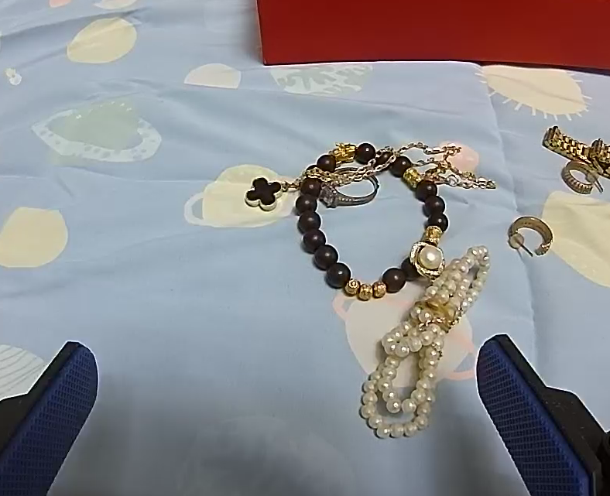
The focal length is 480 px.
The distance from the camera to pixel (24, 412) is 8 centimeters.
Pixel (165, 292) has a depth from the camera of 16 centimeters.
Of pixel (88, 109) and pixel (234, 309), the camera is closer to pixel (234, 309).
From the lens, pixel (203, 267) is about 16 centimeters away.
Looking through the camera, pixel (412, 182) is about 19 centimeters away.
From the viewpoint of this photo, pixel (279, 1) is 21 centimeters away.
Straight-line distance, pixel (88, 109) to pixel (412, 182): 16 centimeters.
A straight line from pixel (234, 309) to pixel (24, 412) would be 8 centimeters long.
